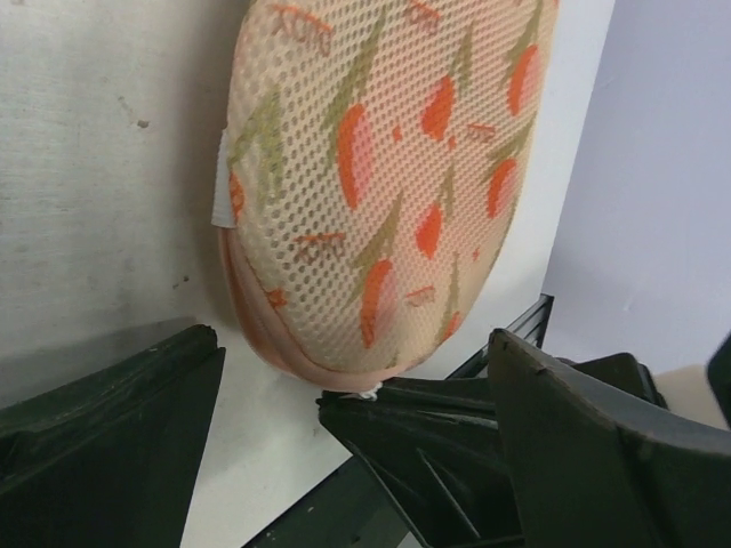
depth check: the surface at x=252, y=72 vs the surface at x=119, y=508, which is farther the surface at x=252, y=72
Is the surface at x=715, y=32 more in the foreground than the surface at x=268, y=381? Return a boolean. false
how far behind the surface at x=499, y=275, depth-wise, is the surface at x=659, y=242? 15.2cm
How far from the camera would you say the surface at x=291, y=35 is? 11.6cm
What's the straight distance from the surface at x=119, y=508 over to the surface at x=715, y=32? 68.2cm
